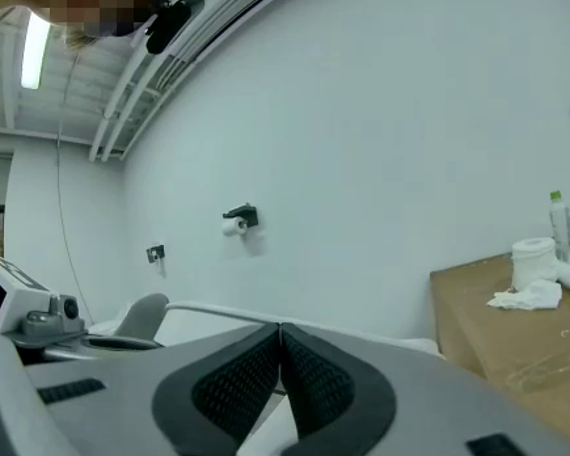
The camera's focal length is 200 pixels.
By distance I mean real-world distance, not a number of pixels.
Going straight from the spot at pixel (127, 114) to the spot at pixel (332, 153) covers 85 in.
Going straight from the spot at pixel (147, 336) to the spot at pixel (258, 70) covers 57 in.
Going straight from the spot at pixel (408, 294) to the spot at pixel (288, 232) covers 23 in.
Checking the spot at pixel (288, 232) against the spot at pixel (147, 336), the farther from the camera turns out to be the spot at pixel (288, 232).
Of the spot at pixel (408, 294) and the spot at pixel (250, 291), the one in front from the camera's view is the spot at pixel (408, 294).
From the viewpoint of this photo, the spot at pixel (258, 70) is 40 in away.
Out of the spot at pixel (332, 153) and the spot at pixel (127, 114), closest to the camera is the spot at pixel (332, 153).
